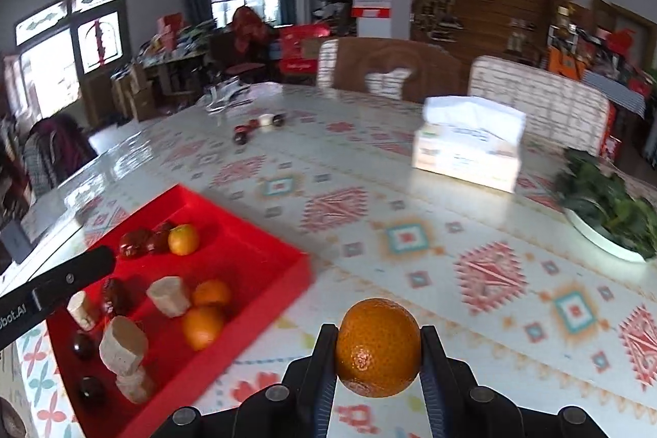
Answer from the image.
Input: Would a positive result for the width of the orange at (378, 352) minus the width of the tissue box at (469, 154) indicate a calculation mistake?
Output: Yes.
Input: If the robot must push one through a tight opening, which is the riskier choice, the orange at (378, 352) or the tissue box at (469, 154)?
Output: The tissue box.
